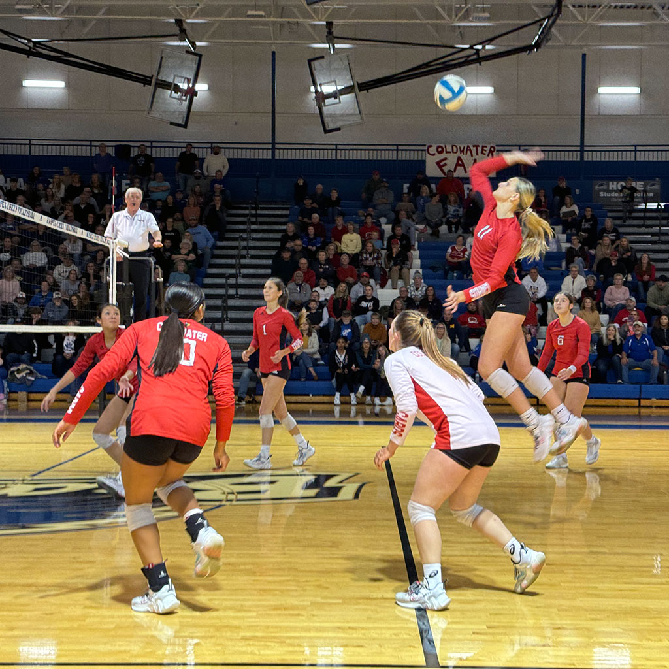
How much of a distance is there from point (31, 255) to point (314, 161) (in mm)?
9595

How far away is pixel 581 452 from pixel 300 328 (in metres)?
6.21

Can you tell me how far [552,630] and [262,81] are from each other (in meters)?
22.2

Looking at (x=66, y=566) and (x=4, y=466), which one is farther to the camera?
(x=4, y=466)

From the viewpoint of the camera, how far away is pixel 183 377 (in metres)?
4.21

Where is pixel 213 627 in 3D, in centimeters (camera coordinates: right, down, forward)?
(-59, 143, 393)

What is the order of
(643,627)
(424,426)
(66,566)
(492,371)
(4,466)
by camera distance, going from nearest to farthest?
(643,627), (66,566), (492,371), (4,466), (424,426)

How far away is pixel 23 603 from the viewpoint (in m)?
4.26

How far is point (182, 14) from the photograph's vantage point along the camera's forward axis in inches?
705

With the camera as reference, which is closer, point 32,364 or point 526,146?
point 32,364

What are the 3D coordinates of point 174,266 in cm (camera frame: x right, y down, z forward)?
(-343, -146, 1728)

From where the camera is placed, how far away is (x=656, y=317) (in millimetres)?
15609

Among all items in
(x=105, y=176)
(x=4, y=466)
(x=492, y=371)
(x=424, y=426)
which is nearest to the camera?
(x=492, y=371)

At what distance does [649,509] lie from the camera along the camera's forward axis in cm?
668

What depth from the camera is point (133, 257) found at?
29.8 feet

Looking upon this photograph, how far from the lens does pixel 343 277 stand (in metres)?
17.6

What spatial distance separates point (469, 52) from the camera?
21828mm

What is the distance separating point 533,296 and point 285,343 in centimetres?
892

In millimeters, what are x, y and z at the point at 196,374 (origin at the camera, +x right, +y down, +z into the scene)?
(-728, 212, 4254)

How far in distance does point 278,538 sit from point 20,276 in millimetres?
12360

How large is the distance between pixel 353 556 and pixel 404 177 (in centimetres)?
1917

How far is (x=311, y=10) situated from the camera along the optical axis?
18000 mm

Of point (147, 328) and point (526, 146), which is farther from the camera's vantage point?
point (526, 146)
